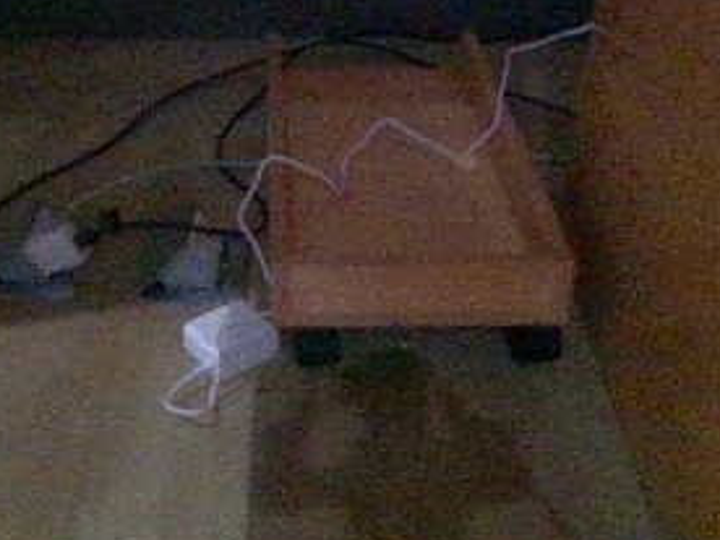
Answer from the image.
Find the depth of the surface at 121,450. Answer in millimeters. 829 millimeters
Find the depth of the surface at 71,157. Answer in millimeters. 1192 millimeters
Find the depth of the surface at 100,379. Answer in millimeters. 884 millimeters
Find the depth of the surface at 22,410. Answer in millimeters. 851 millimeters
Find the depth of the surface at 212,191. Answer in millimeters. 1151 millimeters
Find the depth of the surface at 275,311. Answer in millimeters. 894 millimeters
